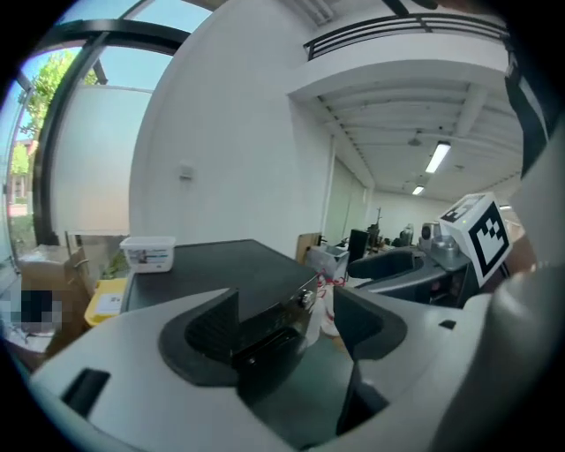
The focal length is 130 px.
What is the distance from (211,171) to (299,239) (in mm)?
1328

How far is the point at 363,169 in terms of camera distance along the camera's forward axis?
3.426m

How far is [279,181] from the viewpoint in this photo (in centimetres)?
137.1

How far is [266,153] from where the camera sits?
117.7 cm

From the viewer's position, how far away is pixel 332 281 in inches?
59.21

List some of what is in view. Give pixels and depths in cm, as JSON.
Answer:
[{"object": "small bright knob", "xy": [307, 298], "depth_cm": 40.2}, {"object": "washing machine", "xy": [212, 265], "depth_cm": 42.5}]

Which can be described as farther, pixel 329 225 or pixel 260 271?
pixel 329 225

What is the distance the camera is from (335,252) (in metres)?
1.993

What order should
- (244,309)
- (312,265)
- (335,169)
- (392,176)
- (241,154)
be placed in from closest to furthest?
(244,309)
(241,154)
(312,265)
(335,169)
(392,176)

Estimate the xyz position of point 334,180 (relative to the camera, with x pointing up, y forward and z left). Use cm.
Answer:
(92.5, 264.7, -101.9)

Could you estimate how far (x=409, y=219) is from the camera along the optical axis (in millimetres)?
3862

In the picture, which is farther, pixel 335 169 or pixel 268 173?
pixel 335 169

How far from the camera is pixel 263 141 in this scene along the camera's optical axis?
1.126 meters

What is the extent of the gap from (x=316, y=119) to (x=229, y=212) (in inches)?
70.18

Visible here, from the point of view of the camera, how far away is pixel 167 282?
0.277 metres

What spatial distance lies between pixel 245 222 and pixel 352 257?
2625 mm

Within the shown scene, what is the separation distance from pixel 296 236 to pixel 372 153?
2.722 metres

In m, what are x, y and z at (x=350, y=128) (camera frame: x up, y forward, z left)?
(1.722, 1.948, -1.151)
